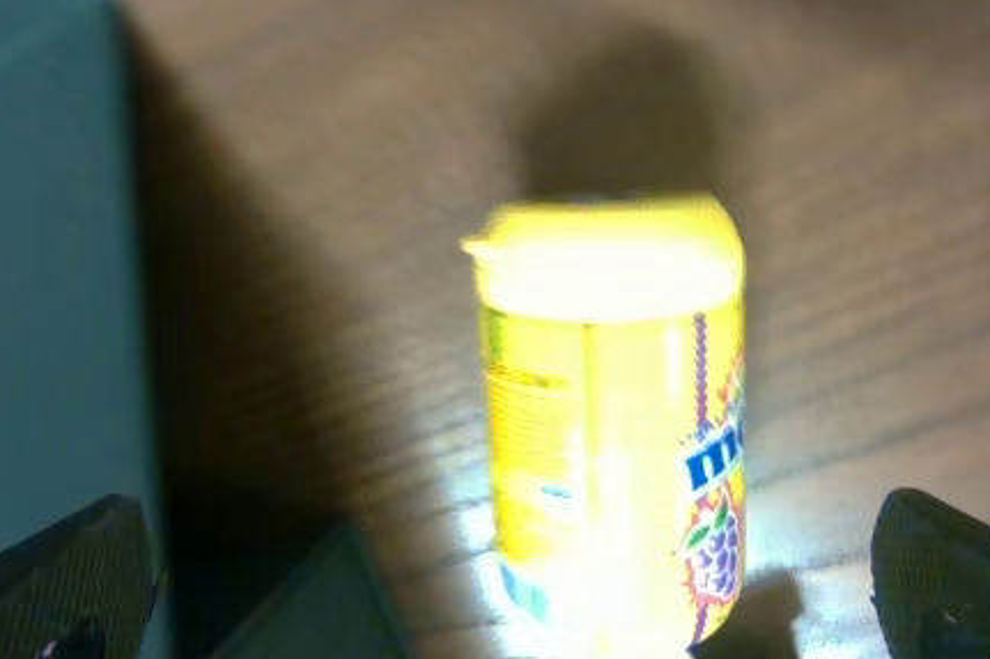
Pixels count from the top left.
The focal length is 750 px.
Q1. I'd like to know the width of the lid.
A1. Approx. 2.3 cm

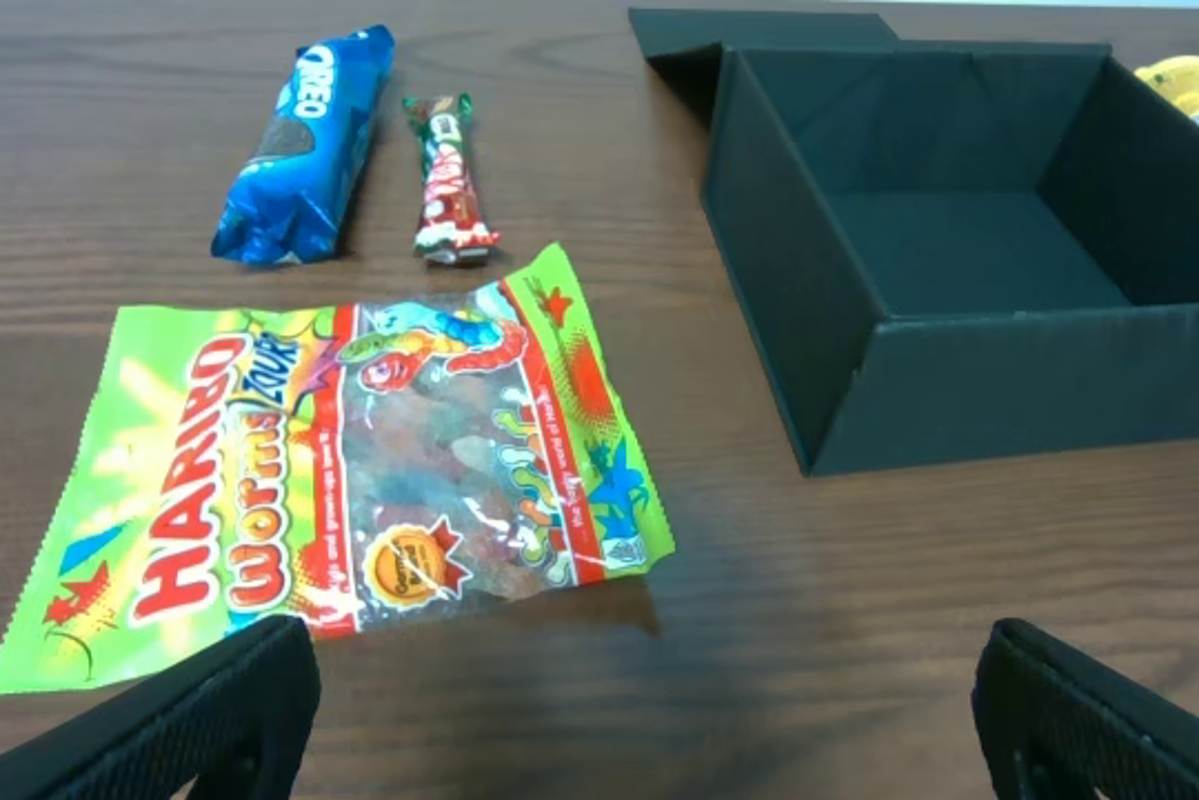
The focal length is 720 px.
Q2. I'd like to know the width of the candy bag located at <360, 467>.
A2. Approx. 18.2 cm

